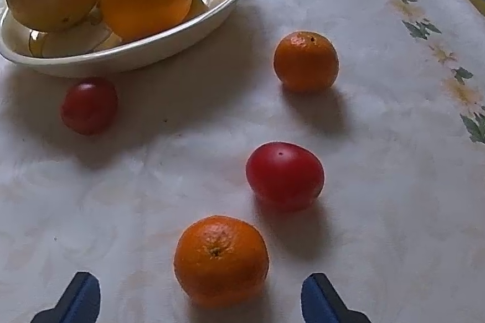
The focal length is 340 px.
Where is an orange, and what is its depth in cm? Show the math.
Location: (221, 258)
Endpoints: (174, 273), (266, 248)
Size in pixels = sqrt((266 - 174)**2 + (273 - 248)**2) = 95 px
Physical size ~ 3.5 cm
Depth = focal length * physical size / size in pixels = 340 * 3.5 / 95 = 12.5 cm
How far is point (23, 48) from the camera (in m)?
0.214
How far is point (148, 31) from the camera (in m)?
0.188
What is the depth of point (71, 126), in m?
0.175
